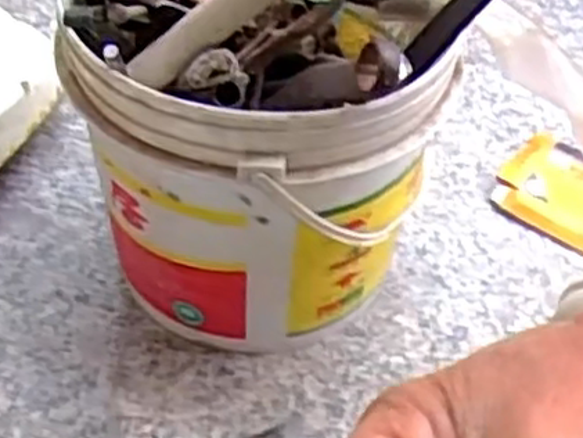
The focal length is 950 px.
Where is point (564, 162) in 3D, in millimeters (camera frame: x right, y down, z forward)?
(187, -38, 639)

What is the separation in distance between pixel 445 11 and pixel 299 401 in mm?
226

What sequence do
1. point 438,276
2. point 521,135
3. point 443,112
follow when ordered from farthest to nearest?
point 521,135 → point 438,276 → point 443,112

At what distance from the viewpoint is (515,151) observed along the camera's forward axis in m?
0.66

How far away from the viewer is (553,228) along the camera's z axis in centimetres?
61.3

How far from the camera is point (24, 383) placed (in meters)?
0.52

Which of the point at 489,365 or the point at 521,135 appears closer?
the point at 489,365

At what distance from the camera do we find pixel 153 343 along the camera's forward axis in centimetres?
53.6

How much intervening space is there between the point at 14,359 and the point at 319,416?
0.17 metres

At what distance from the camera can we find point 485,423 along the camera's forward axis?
178mm

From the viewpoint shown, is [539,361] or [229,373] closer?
[539,361]

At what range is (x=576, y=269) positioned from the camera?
1.967 feet

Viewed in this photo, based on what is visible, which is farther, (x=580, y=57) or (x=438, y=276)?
(x=580, y=57)

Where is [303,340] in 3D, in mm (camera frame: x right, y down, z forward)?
(7, 69, 546)

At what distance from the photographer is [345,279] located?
51.2 cm

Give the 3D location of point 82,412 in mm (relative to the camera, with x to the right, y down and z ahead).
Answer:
(-109, 101, 510)

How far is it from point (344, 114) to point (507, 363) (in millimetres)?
226

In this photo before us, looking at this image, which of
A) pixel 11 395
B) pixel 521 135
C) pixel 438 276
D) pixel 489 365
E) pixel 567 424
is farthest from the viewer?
pixel 521 135

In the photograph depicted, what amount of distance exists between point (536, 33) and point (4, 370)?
333 mm

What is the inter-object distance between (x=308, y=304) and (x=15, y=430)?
0.16 meters

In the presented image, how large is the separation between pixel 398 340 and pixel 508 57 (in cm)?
18.3

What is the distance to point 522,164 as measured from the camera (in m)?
0.64

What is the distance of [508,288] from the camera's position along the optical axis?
58.4 cm
